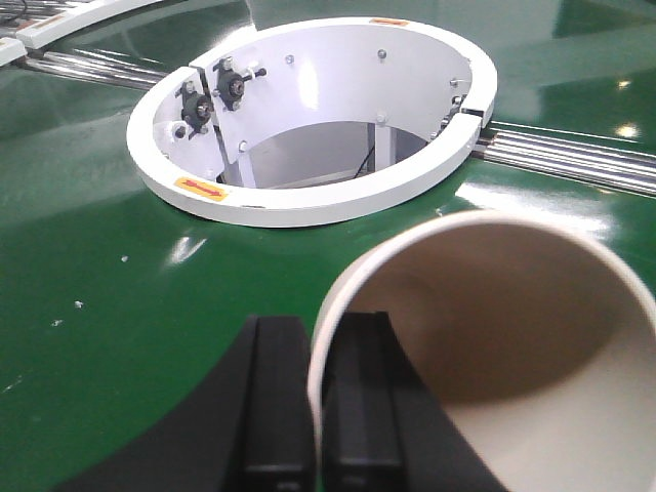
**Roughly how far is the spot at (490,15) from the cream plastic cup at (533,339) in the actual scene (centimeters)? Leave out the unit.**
111.0

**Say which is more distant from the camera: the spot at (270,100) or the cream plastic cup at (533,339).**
spot at (270,100)

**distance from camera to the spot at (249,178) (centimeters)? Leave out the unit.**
117.9

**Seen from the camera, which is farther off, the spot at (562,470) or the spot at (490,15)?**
spot at (490,15)

